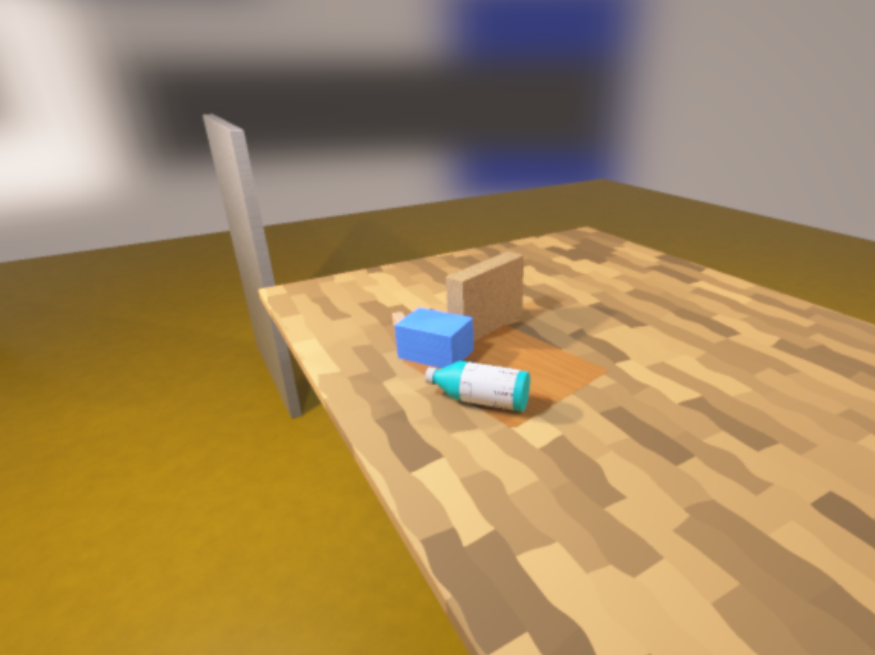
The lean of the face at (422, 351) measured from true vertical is 0 deg.
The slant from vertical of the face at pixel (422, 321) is 89 deg.
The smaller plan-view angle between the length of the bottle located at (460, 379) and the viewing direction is 66 deg.
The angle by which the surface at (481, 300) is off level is 90 deg.
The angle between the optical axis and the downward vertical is 64 deg.
